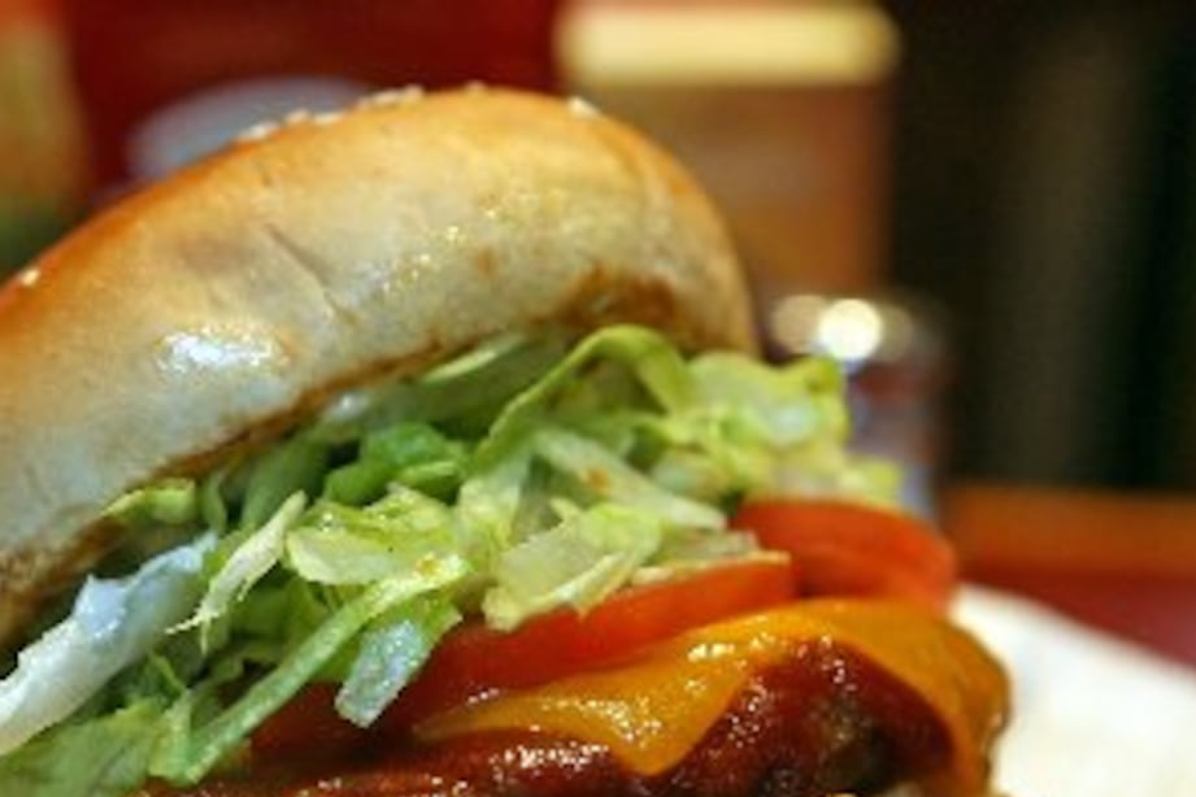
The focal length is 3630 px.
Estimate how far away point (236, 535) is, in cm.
36.9
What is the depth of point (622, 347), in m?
0.384
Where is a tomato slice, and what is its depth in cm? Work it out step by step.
Pixel: (536, 650)
Endpoints: (255, 745), (790, 567)
Size in pixels = sqrt((790 - 255)^2 + (745 - 567)^2) = 564 px
True size ≈ 5.7 cm
Distance from the camera = focal length * true size / size in pixels = 3630 * 5.7 / 564 = 36.7 cm
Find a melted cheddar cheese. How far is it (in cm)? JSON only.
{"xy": [629, 723], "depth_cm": 35.7}
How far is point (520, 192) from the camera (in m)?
0.371
